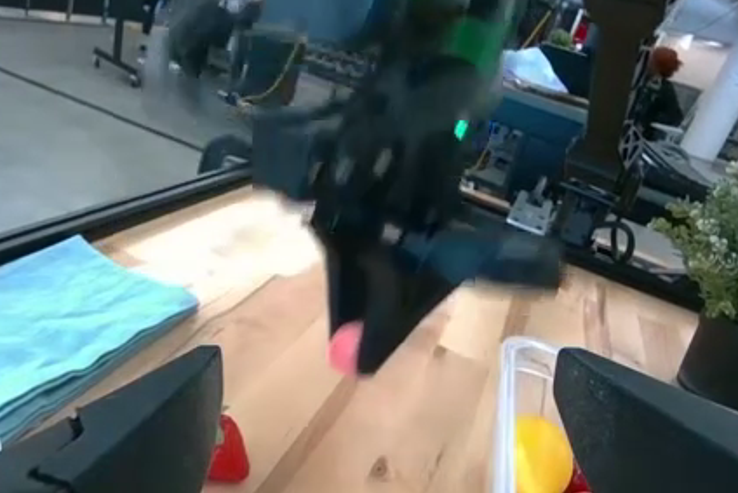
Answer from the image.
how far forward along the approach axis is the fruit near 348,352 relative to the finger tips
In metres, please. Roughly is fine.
0.18
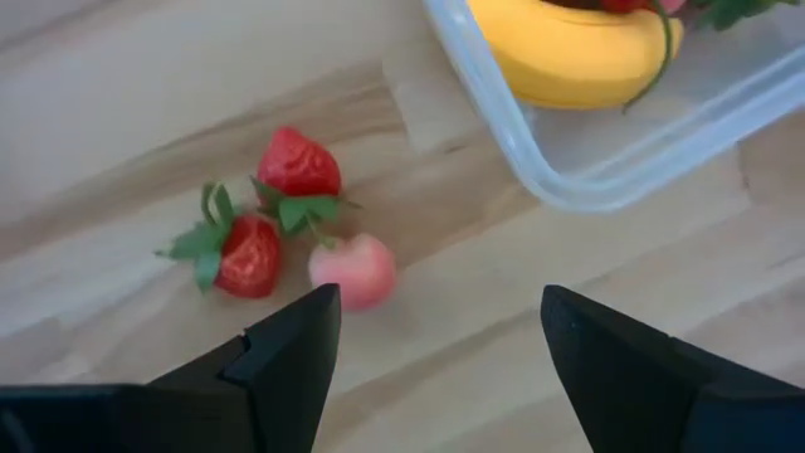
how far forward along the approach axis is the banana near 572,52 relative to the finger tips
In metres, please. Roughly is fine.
0.07
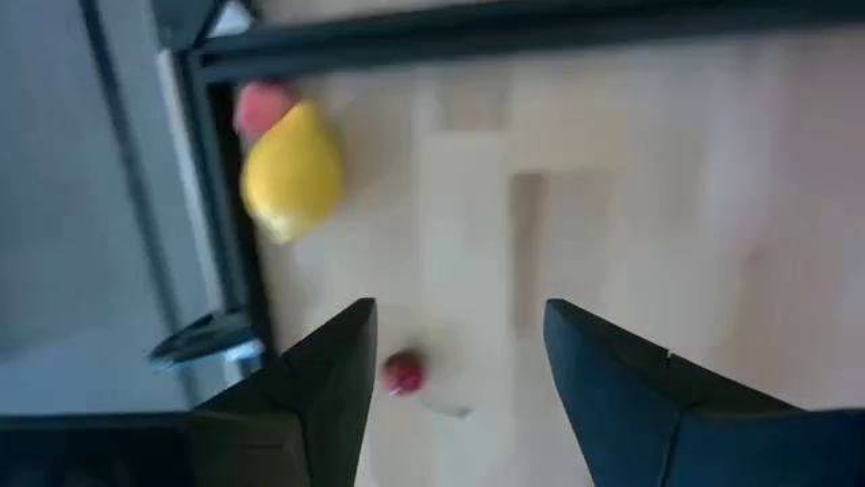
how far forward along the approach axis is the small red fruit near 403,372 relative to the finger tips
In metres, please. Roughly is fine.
0.10
